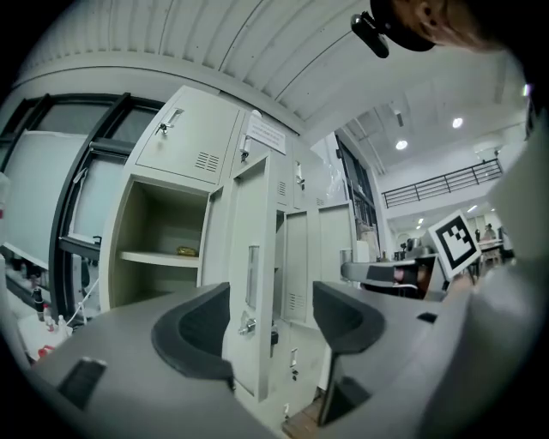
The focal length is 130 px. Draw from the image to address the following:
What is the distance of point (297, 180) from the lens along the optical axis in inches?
24.22

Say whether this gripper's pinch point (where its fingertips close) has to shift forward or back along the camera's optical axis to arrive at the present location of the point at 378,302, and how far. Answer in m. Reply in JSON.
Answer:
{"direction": "back", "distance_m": 0.068}

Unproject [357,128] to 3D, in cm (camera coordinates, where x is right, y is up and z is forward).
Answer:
(280.1, 306.1, 336.6)

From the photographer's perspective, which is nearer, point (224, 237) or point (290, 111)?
point (224, 237)

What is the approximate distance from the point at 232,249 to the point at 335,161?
2527 mm

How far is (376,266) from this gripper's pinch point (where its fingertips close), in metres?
0.129

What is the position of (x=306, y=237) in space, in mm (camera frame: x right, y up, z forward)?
(118, -64, 453)

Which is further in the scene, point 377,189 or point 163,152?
point 377,189

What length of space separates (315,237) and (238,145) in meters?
0.447

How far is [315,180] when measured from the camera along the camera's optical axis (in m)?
0.716

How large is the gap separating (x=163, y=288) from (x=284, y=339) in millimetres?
625

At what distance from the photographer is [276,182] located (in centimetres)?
19.6

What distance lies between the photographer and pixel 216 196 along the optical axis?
35.7 cm

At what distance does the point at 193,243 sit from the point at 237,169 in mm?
478

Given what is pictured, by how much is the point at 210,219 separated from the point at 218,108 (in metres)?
0.485

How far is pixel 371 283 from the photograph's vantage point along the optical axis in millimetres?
138

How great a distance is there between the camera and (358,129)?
340.9 cm

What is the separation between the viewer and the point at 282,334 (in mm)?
431

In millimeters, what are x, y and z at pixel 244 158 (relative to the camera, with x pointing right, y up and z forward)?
(-107, 229, 453)

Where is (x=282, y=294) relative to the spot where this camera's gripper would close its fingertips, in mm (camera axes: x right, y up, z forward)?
(26, -229, 335)

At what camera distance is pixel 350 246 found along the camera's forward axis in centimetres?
35.4

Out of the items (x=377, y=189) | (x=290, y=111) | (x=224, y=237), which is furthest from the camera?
(x=377, y=189)

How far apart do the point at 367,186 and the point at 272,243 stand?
5.854 metres

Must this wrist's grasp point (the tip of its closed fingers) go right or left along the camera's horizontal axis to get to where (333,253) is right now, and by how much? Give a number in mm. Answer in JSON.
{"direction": "right", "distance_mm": 181}

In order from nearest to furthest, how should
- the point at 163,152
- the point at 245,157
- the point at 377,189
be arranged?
1. the point at 163,152
2. the point at 245,157
3. the point at 377,189

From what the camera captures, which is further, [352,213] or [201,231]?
[201,231]

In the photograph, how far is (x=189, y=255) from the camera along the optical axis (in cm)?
55.9
